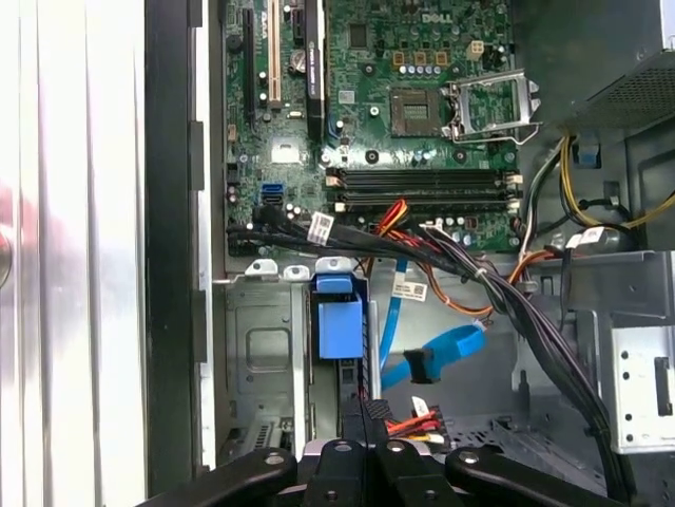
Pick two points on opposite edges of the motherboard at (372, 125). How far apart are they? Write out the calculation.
Real size ≈ 23.4 cm
Endpoints: (226, 125), (519, 125)
Size in the image = 519 - 226 = 293 px
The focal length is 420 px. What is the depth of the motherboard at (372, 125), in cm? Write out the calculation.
Depth = focal length · real size / size in the image = 420 · 23.4 / 293 = 33.5 cm
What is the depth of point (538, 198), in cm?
35.2
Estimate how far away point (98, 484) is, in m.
0.339
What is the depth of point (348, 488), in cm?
9.0
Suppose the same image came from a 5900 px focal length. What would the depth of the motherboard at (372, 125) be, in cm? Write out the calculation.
Depth = focal length · real size / size in the image = 5900 · 23.4 / 293 = 471.2 cm
